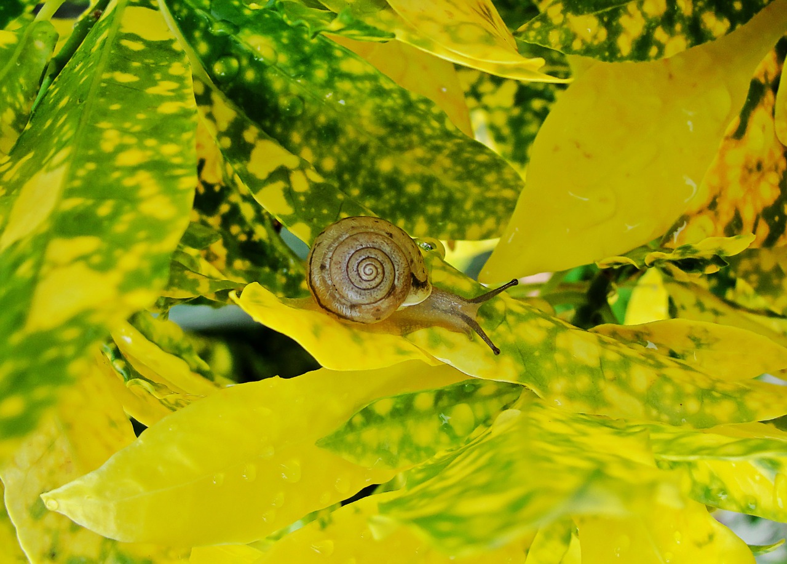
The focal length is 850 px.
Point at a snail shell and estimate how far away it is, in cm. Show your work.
Location: (367, 269)
Endpoints: (307, 260), (428, 277)
Span in pixels = sqrt((428 - 307)^2 + (277 - 260)^2) = 122 px
True span: about 2.1 cm
Depth = focal length * true span / span in pixels = 850 * 2.1 / 122 = 14.6 cm
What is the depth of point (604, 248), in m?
0.13
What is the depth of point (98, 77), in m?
0.11
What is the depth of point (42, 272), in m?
0.08
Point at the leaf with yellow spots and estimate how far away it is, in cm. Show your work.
Location: (238, 459)
Endpoints: (75, 519), (462, 377)
Span in pixels = sqrt((462 - 75)^2 + (519 - 377)^2) = 412 px
True span: about 5.1 cm
Depth = focal length * true span / span in pixels = 850 * 5.1 / 412 = 10.5 cm
